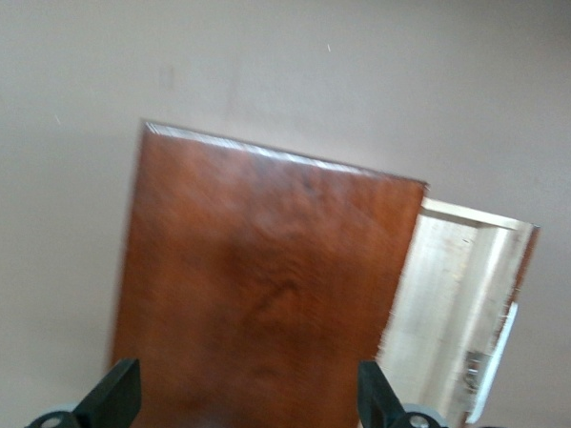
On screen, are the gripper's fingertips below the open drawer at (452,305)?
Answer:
yes
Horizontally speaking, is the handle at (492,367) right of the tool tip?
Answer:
yes
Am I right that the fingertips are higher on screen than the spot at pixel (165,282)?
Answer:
no
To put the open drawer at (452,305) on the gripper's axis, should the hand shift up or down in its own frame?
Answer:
down
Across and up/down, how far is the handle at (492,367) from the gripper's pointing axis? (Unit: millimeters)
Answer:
right: 240 mm, then down: 98 mm
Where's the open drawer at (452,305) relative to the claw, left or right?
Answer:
right
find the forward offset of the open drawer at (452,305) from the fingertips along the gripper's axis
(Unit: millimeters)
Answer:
265 mm
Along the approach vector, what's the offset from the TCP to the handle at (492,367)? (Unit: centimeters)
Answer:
21.4 cm
